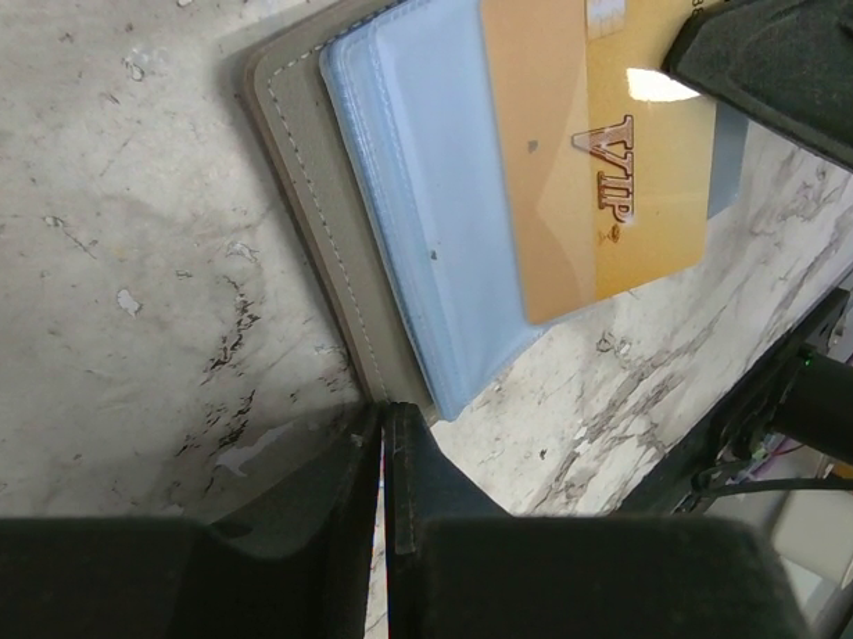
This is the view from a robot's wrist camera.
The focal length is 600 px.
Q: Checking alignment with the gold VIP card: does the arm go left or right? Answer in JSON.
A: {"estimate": "right"}
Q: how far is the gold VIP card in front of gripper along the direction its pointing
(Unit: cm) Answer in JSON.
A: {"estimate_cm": 4.3}
